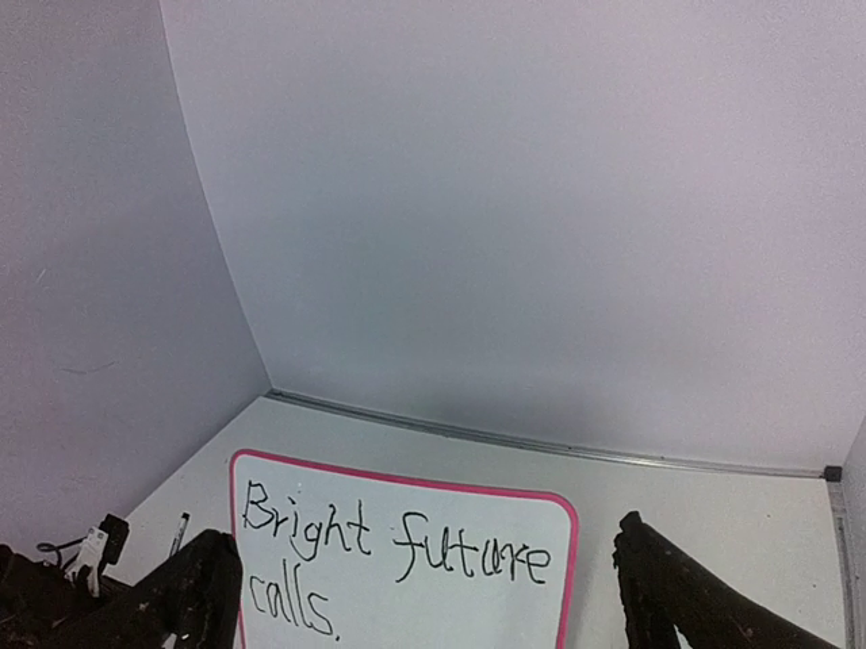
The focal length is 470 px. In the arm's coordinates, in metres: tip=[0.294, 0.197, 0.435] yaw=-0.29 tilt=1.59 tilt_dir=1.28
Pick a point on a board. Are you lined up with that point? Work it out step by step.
Board: pixel (359, 557)
Where the gripper would land if it went straight down: below the picture
Error right in the picture ≈ -0.106 m
Error up in the picture ≈ 0.188 m
Picture right, in the arm's axes = (cos(yaw), sin(yaw)) = (cos(-0.29), sin(-0.29)) = (0.958, -0.286)
Picture up, in the arm's axes = (-sin(yaw), cos(yaw)) = (0.286, 0.958)
Move = error right * picture right + error up * picture up = -0.106 * (0.958, -0.286) + 0.188 * (0.286, 0.958) = (-0.048, 0.210) m
Target = tip + move = (0.294, 0.197) + (-0.048, 0.210) = (0.246, 0.407) m
Length of the move = sqrt((-0.048)^2 + 0.210^2) = 0.215 m
Lined up (within 0.02 m)? 0.215 >= 0.02, so no
